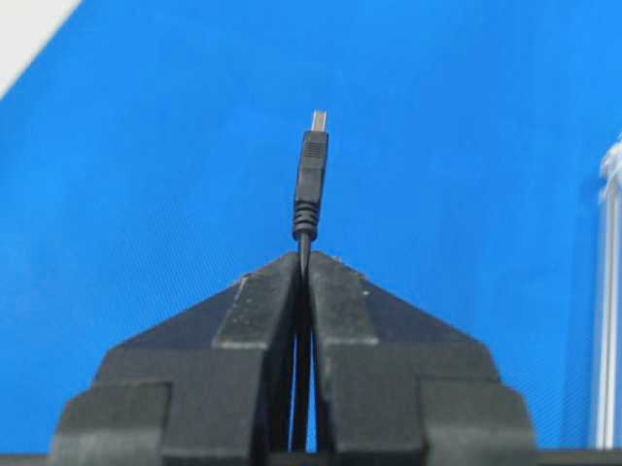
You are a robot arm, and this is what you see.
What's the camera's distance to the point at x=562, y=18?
around 13.8 inches

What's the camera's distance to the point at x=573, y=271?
around 10.6 inches

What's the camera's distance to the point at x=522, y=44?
around 13.3 inches

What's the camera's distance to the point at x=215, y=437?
around 3.1 inches

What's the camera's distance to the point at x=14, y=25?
around 12.5 inches

